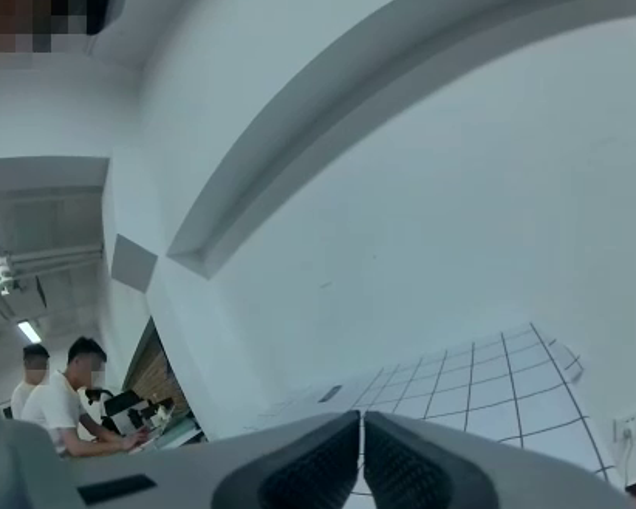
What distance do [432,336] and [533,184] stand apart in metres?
0.398

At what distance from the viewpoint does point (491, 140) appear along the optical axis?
38.1cm

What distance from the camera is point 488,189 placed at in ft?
1.289

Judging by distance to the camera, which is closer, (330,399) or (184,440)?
(330,399)

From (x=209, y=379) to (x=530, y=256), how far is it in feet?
3.462

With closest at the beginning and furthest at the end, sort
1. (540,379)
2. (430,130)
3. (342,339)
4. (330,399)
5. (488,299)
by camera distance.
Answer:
(540,379), (488,299), (430,130), (330,399), (342,339)

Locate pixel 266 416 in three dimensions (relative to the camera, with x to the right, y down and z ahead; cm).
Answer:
(-16.7, 46.0, 58.5)

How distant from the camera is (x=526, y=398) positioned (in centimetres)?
17.9

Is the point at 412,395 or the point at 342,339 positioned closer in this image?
the point at 412,395

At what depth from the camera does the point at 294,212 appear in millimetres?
685

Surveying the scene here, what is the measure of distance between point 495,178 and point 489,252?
0.505ft

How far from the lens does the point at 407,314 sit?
20.14 inches

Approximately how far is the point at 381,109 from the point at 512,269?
47.1cm

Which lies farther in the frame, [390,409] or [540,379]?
[390,409]

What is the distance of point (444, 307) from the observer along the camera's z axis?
45.9 cm

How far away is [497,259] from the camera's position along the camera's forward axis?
0.388m

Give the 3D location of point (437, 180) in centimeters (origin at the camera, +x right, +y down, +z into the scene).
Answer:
(24.6, -16.7, 45.5)

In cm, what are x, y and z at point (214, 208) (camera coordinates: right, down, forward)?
(-35.4, -16.2, 80.0)

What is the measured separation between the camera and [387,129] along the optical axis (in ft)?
1.678

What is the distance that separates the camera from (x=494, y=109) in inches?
14.55

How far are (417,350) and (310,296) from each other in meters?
0.336

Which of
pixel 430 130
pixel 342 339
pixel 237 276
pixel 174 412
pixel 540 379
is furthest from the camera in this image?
pixel 174 412

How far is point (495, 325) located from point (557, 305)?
140 mm
